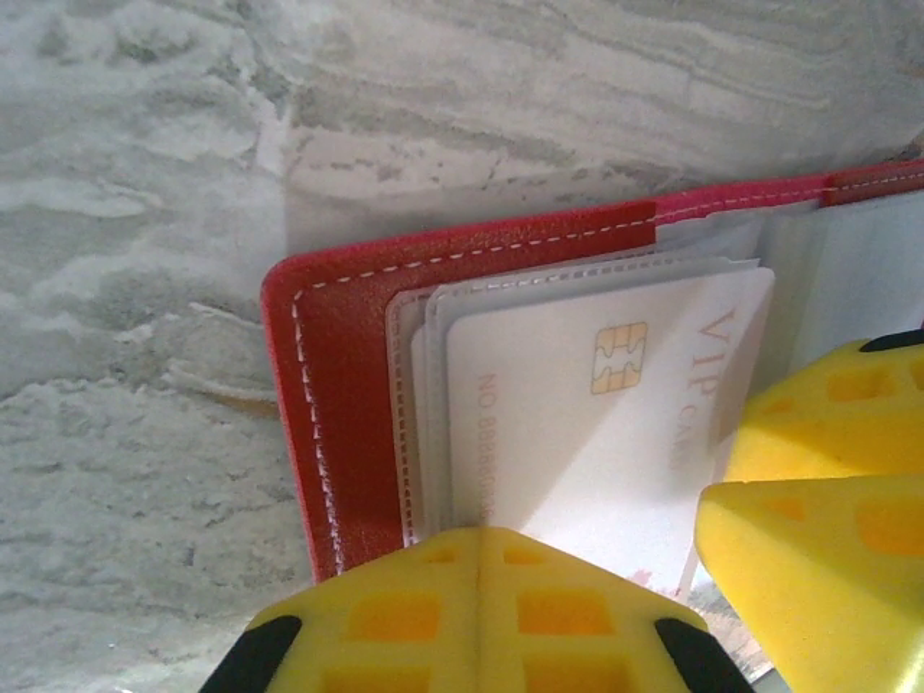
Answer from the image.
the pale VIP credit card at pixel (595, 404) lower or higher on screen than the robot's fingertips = higher
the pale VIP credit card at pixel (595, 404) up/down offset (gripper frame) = 0.9 inches up
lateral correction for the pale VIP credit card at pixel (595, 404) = right
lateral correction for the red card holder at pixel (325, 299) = left
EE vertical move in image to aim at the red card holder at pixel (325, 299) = up
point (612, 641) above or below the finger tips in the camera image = below
